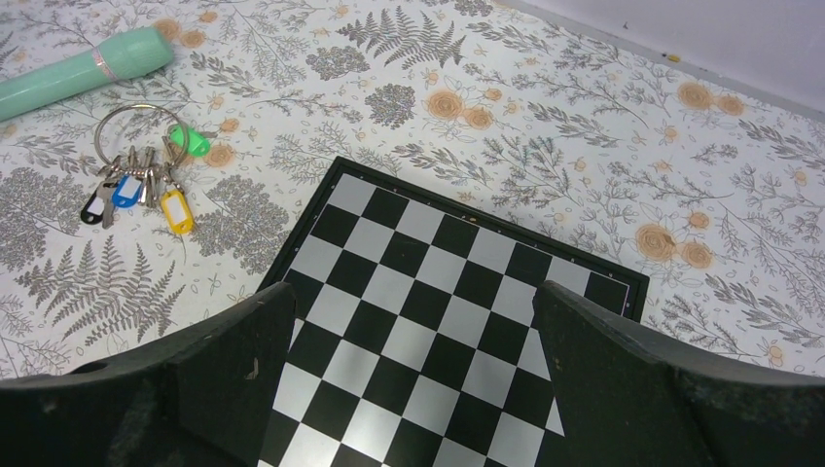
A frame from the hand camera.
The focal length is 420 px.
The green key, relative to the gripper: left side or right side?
Left.
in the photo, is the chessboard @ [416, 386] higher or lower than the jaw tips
Lower.
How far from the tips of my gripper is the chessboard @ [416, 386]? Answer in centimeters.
21.4 cm.
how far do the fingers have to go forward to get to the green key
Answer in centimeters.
28.0 cm.
